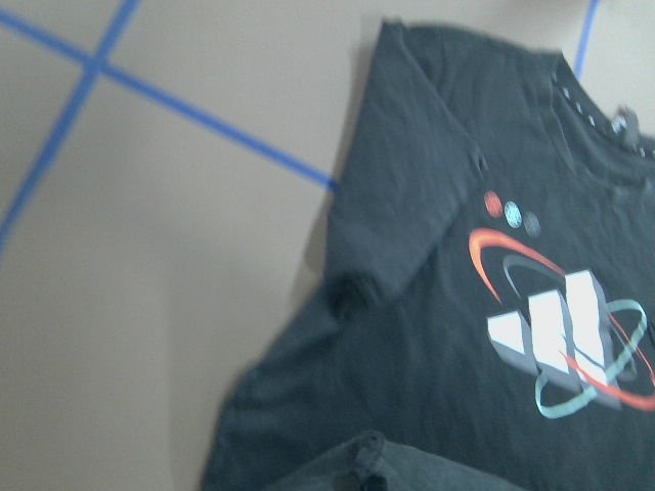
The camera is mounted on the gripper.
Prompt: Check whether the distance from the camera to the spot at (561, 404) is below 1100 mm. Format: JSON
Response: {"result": true}

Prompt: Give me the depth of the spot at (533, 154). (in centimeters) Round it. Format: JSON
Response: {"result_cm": 47}

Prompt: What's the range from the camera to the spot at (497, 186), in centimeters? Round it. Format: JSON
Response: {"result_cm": 44}

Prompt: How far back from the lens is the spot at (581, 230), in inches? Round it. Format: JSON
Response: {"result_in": 19}

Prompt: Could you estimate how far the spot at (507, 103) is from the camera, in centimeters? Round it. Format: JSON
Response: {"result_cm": 46}

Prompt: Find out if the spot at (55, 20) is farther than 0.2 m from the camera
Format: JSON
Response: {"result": true}

